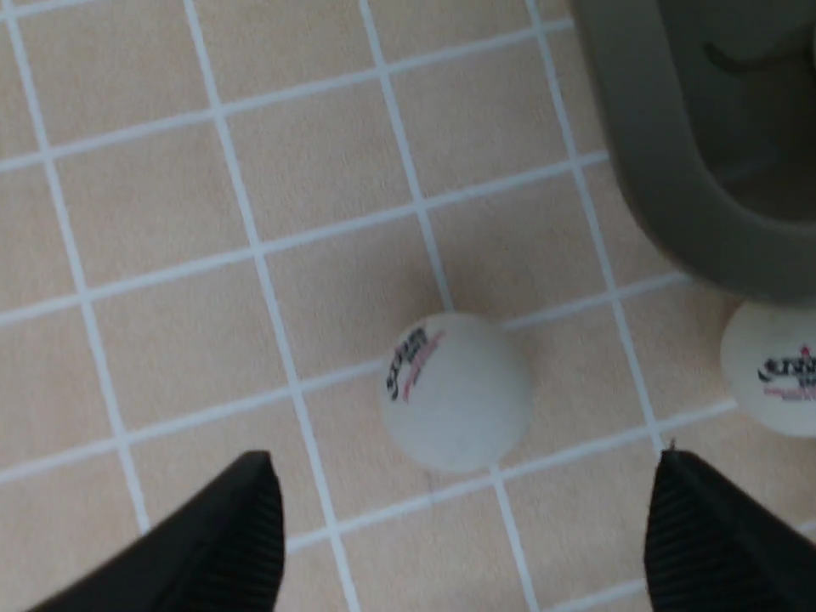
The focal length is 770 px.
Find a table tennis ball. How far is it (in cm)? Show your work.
Pixel: (457, 405)
Opposite edges: (456, 314), (456, 472)
Apparent span = 472 - 314 = 158 px
Physical span ≈ 3.9 cm
Depth = focal length × physical span / apparent span = 770 × 3.9 / 158 = 19.0 cm
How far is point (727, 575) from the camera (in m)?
0.09
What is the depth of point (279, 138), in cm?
22.0
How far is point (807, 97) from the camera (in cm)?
23.2
